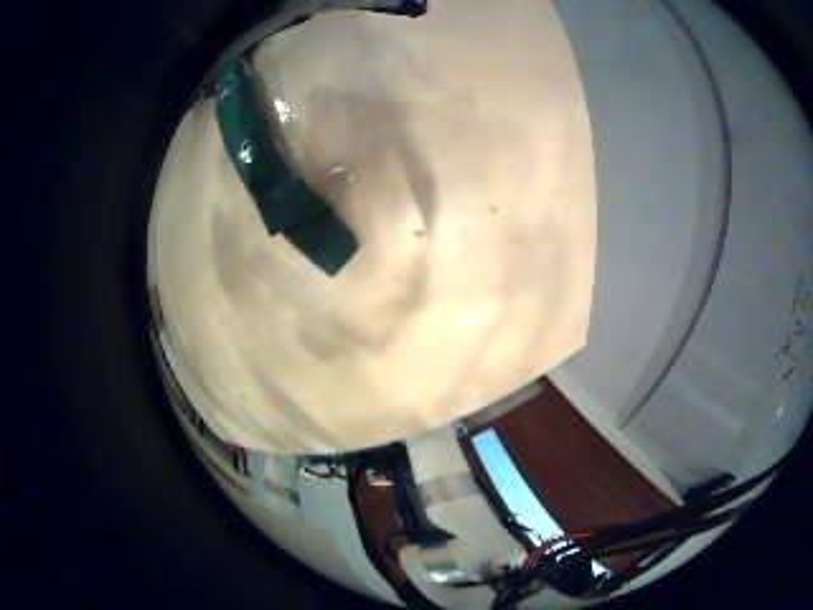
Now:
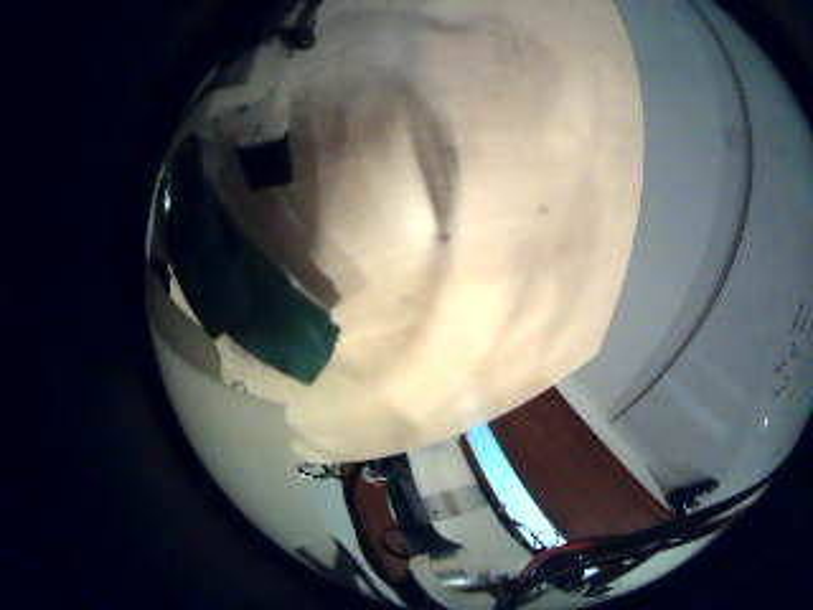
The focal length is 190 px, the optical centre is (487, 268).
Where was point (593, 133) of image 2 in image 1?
[530, 150]
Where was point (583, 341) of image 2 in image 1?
[562, 330]
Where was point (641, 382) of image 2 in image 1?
[647, 382]
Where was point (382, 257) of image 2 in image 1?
[382, 248]
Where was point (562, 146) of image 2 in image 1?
[502, 165]
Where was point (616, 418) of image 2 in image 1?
[625, 423]
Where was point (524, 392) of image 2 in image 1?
[510, 378]
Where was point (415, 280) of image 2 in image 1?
[403, 264]
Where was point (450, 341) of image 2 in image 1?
[432, 315]
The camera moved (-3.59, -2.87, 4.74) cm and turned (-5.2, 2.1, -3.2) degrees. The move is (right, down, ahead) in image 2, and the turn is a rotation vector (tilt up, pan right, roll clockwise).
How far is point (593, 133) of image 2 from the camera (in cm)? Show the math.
Match in image 1: (530, 150)
Lens distortion: too large to triangulate
Depth ≈ 11.4 cm
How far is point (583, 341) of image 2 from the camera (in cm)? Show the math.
Match in image 1: (562, 330)
Lens distortion: too large to triangulate
Depth ≈ 25.1 cm
